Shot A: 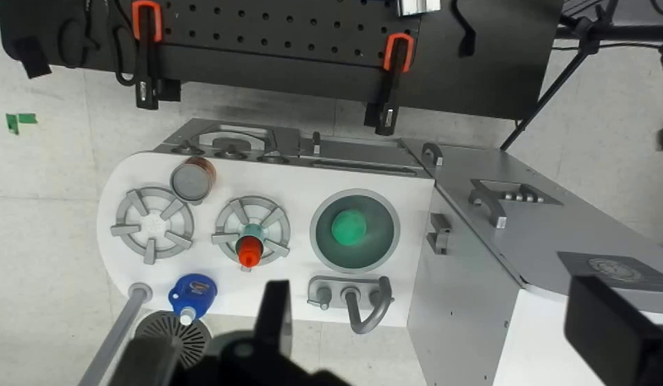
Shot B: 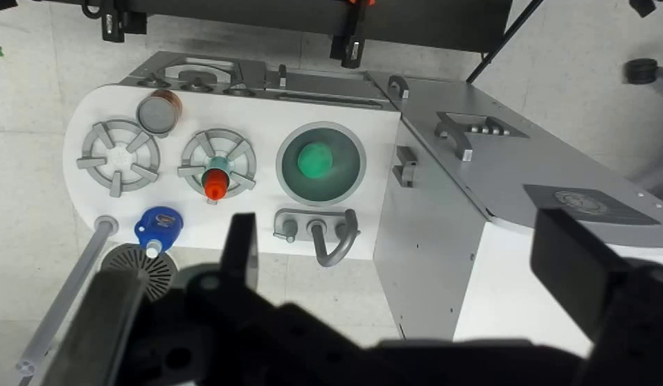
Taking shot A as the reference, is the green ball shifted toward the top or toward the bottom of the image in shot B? toward the top
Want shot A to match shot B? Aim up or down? down
